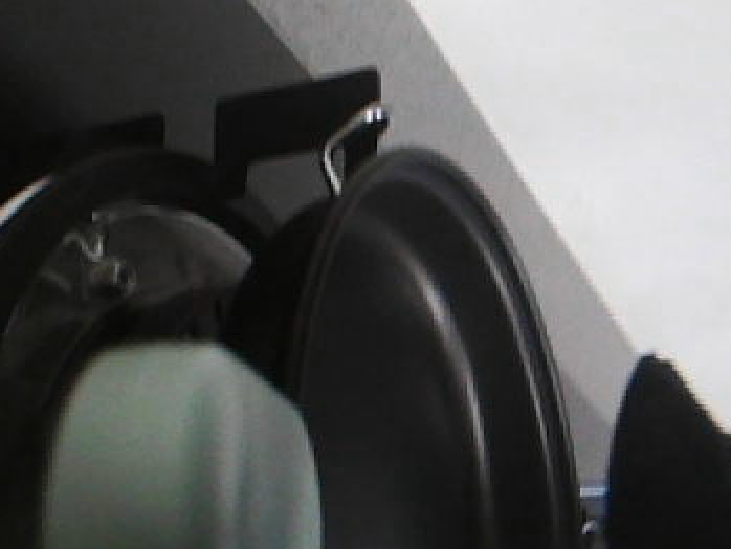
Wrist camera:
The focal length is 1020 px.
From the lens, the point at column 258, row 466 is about 10.3 centimeters away.
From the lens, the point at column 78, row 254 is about 23.4 centimeters away.
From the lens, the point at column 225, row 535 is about 9.1 centimeters away.
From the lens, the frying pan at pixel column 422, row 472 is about 27.0 centimeters away.
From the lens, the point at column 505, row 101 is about 54.6 centimeters away.
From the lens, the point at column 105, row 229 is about 24.5 centimeters away.
